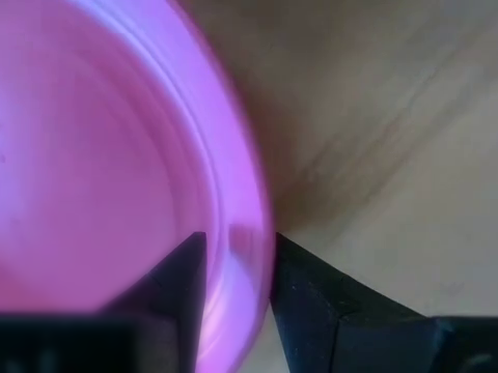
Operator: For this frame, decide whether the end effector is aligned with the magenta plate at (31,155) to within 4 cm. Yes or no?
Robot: No
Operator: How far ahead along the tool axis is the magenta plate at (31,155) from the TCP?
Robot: 1.7 cm
